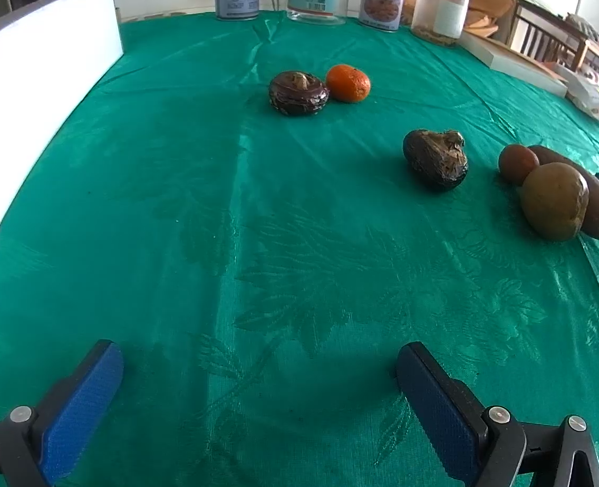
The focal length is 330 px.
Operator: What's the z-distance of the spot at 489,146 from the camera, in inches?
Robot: roughly 8.8 in
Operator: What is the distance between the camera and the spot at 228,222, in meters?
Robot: roughly 0.147 m
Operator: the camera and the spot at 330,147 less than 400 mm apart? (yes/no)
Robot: yes
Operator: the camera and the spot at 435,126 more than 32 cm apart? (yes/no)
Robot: no
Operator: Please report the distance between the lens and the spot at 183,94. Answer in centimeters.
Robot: roughly 22.1 cm
